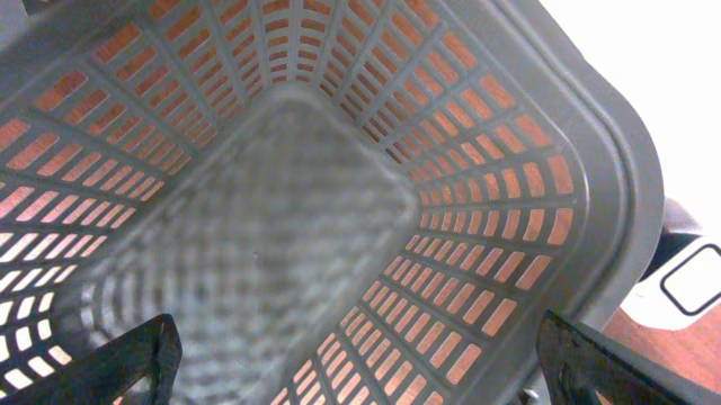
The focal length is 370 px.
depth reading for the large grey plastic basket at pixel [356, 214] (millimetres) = 419
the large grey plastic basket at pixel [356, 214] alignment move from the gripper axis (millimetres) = 6 to the left, 124 down
